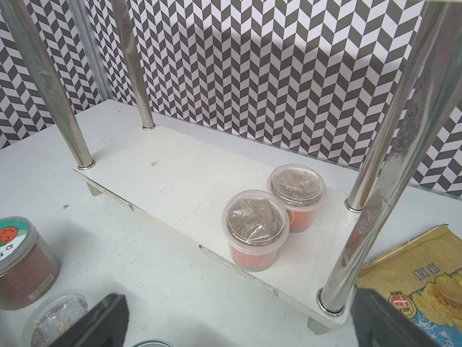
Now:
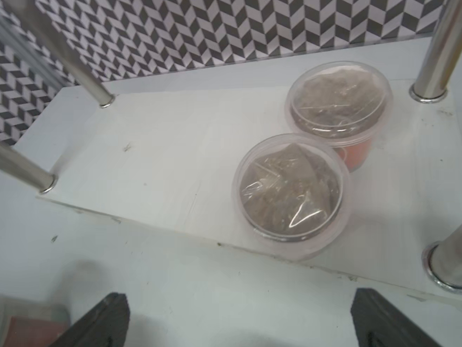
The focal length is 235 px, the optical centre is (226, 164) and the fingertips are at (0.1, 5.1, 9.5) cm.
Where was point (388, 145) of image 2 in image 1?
[321, 226]
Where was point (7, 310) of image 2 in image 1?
[35, 236]
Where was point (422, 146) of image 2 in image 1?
[340, 234]
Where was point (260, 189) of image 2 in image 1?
[240, 214]
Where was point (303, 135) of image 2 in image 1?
[273, 196]
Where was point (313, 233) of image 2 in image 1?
[260, 243]
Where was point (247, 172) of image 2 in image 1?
[236, 203]
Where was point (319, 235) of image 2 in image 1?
[263, 246]
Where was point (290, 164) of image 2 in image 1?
[260, 208]
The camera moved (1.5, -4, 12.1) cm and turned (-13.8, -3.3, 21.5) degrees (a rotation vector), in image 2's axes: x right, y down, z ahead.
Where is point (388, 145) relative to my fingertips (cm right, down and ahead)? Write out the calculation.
Same point in image 1: (321, 226)
Lens distortion: small
With the camera's turn undone = (321, 226) rotated by (13.8, 3.3, -21.5) degrees = (341, 128)
Parallax in x = 341 - 388 = -47 px
Pixels from centre = 341 - 226 = 115 px
Depth = (focal length · move right - pixels from centre · move ahead) / parallax = (235 · 1.5 - 115 · 12.1) / (-47) = (352.5 - 1391.5) / (-47) = -1039 / (-47) = 22.1 cm
Right of the camera = (x - centre x) · depth / focal length = (388 - 226) · 22.1 / 235 = 15.2 cm
Down from the camera = (y - centre y) · depth / focal length = (145 - 164) · 22.1 / 235 = -1.8 cm
Offset = (right, down, depth) - fingertips = (15.2, -1.8, 22.1) - (0.1, 5.1, 9.5) = (15.1, -6.9, 12.6) cm
If I closed now, would that point be between the fingertips? no
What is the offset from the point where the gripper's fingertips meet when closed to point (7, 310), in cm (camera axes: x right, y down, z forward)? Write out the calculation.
Same point in image 1: (35, 236)
Lens distortion: small
With the camera's turn undone = (35, 236) rotated by (13.8, 3.3, -21.5) degrees = (94, 232)
Parallax in x = 94 - 7 = 87 px
Pixels from centre = 94 - 226 = -132 px
Depth = (focal length · move right - pixels from centre · move ahead) / parallax = (235 · 1.5 - (-132) · 12.1) / 87 = (352.5 - (-1597.2)) / 87 = 1949.7 / 87 = 22.4 cm
Right of the camera ≈ -21.1 cm
Down from the camera ≈ 12.9 cm
Offset = (right, down, depth) - fingertips = (-21.1, 12.9, 22.4) - (0.1, 5.1, 9.5) = (-21.2, 7.8, 12.9) cm
If I closed now, would that point be between the fingertips? no
